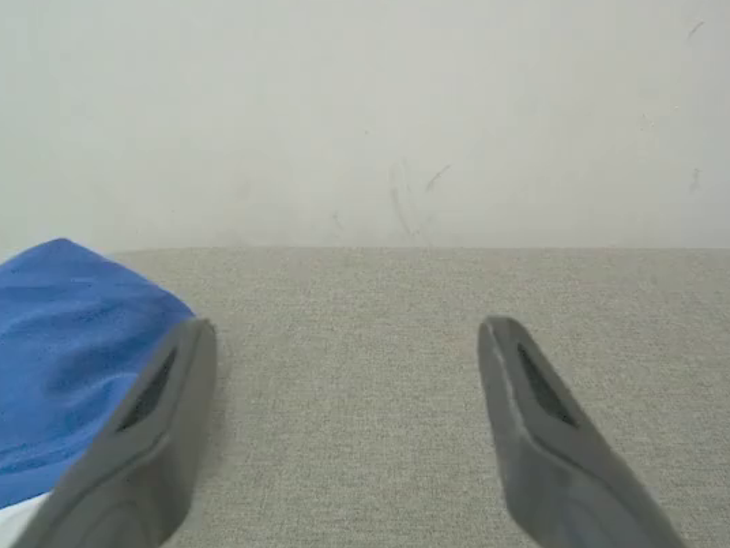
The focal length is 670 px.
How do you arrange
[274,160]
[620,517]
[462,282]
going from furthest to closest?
[274,160], [462,282], [620,517]

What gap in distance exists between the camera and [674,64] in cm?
52.8

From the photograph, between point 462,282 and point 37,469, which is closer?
point 37,469

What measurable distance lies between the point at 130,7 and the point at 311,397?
377 millimetres

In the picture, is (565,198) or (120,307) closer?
(120,307)

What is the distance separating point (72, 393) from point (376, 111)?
0.37 meters

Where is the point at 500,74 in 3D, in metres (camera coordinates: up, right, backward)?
(0.162, 0.109, -0.542)

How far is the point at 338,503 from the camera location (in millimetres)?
276

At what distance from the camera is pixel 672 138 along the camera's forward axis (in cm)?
56.3

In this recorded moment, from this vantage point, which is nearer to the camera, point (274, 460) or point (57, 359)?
point (57, 359)

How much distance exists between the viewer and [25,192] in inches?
25.10

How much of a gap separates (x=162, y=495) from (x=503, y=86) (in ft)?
1.70

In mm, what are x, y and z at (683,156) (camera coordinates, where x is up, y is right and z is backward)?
(101, 271, -571)

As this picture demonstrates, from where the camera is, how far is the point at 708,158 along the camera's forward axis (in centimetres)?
57.1

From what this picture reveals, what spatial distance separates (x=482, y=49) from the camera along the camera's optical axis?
0.53 metres

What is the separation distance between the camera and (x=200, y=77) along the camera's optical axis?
1.839ft

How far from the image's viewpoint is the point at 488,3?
0.51m

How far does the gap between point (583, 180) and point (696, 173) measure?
97mm

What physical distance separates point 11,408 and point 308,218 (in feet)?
1.31

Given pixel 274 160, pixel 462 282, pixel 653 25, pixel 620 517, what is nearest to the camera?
pixel 620 517

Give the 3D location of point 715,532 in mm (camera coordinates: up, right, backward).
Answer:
(-96, 130, -252)

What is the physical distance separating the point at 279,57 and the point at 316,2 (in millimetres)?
55

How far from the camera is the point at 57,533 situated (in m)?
0.07
